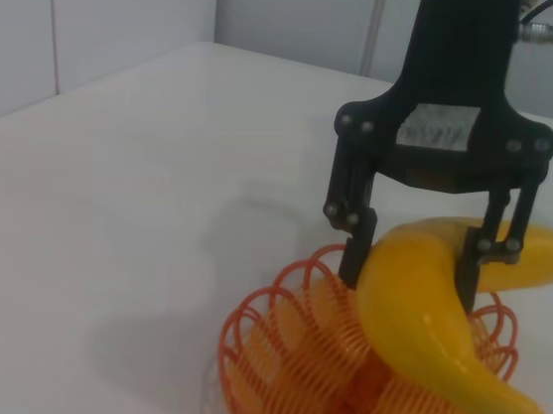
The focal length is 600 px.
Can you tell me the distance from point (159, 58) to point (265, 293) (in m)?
0.54

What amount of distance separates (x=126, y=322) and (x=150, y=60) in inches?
20.78

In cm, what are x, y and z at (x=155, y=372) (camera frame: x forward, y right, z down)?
(31.9, -6.3, 8.7)

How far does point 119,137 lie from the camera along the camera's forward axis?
1.892 feet

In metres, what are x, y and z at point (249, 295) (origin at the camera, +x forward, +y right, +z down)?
(0.370, -0.016, 0.054)

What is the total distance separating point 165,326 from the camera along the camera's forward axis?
1.151 ft

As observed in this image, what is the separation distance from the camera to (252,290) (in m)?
0.39

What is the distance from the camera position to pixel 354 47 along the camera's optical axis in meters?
0.91

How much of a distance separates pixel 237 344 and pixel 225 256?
10.0 cm

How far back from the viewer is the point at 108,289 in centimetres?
37.5

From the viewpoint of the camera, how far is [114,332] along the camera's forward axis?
342 mm

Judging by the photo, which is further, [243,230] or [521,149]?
[243,230]

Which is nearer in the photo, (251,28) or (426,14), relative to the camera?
(426,14)

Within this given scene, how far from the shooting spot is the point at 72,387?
0.999 feet

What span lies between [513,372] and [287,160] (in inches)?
11.46

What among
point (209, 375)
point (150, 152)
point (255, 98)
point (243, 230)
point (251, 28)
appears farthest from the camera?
point (251, 28)

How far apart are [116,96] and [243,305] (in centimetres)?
39.2

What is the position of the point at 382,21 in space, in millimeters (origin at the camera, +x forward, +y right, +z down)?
(882, 154, -270)

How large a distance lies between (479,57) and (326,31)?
0.67m

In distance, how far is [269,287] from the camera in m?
0.37

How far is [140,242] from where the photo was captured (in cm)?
42.4

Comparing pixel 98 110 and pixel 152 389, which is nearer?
pixel 152 389

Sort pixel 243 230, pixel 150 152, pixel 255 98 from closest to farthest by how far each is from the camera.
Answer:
1. pixel 243 230
2. pixel 150 152
3. pixel 255 98
